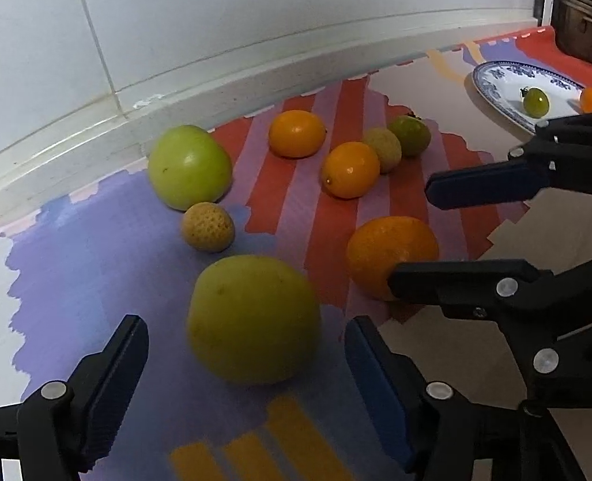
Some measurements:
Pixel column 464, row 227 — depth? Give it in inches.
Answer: 7.3 in.
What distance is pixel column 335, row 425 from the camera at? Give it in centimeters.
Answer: 12.1 cm.
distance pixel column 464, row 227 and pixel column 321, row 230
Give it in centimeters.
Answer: 8.3 cm.
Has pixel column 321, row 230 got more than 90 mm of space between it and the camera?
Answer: Yes.
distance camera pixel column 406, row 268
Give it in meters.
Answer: 0.122 m.
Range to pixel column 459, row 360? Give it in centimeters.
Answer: 13.4 cm.
